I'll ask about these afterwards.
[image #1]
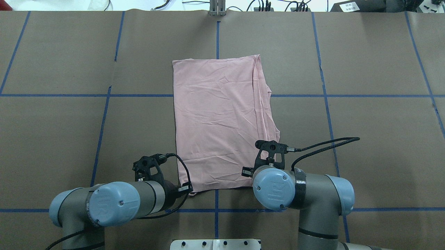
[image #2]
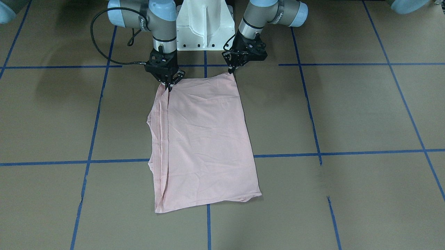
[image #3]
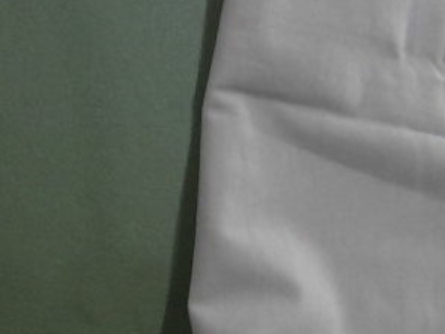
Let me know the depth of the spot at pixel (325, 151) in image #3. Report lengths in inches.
about 7.4 inches
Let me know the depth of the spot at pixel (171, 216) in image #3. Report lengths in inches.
about 6.9 inches
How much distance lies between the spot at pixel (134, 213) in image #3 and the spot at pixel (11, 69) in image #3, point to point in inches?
about 1.8 inches
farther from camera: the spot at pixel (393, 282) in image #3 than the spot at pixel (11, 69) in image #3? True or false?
true
